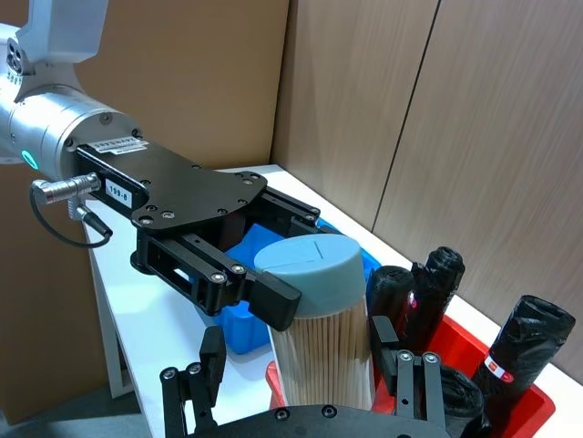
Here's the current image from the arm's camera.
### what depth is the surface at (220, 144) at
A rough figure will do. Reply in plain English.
About 35 inches.

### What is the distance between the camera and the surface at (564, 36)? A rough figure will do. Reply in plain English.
It's about 17 inches away.

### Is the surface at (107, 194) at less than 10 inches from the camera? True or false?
True

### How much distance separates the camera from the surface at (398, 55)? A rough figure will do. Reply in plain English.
It's about 24 inches away.

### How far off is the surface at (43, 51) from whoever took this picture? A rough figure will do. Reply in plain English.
Approximately 8 inches.

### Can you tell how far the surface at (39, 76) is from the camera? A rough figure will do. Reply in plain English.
I'd say 9 inches.

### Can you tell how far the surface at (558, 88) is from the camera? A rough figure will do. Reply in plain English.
17 inches, roughly.

